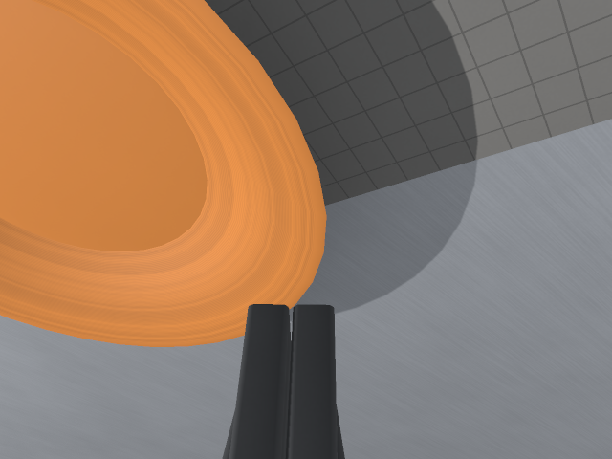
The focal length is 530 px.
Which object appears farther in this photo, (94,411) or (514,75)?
(94,411)

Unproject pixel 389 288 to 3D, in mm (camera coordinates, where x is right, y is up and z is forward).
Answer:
(31, -22, 199)

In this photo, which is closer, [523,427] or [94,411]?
[523,427]

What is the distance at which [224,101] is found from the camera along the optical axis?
0.13 metres

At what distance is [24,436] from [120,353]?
0.24 meters

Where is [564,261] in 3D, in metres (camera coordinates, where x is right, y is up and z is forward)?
(0.084, -0.010, 0.172)

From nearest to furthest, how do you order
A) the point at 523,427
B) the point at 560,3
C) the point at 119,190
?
the point at 560,3 → the point at 119,190 → the point at 523,427

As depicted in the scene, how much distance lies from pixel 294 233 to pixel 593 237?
0.09 metres

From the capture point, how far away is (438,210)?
0.16 meters

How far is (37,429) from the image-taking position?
16.93 inches

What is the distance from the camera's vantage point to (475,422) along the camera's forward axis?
0.917ft

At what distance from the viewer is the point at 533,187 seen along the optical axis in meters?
0.15

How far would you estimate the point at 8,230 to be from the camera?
201 millimetres

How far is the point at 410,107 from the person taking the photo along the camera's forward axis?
13.6 cm

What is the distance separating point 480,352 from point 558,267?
6.4 centimetres

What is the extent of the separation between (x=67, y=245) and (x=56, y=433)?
0.972ft

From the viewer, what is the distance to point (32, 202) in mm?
187
